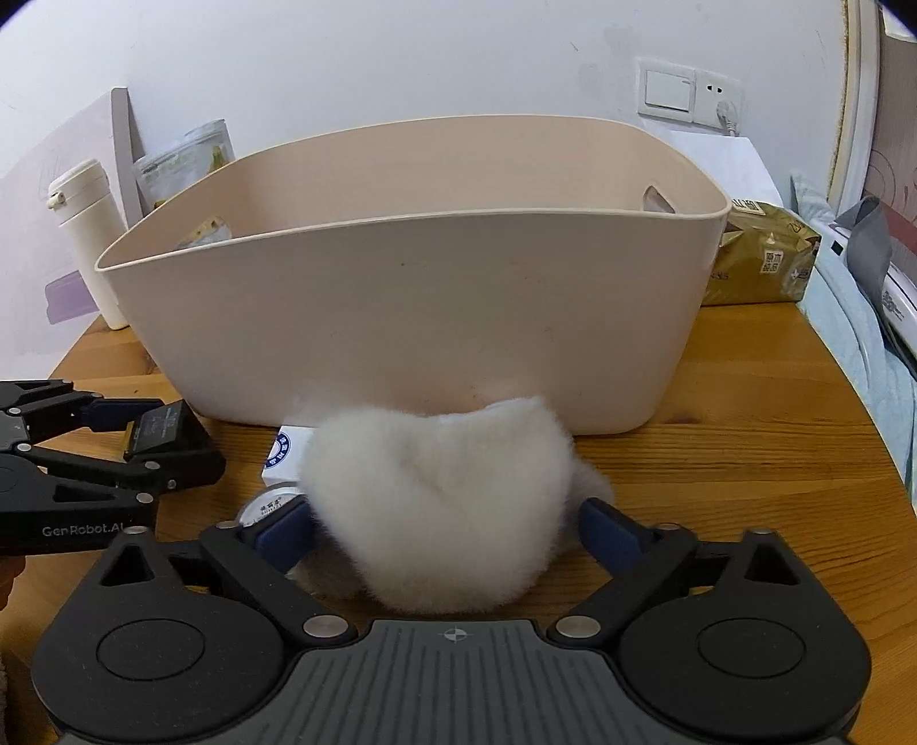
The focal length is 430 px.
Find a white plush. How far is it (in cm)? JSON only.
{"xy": [447, 513], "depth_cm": 11.8}
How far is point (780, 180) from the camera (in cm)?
47.6
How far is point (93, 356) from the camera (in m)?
0.315
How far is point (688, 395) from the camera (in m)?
0.214
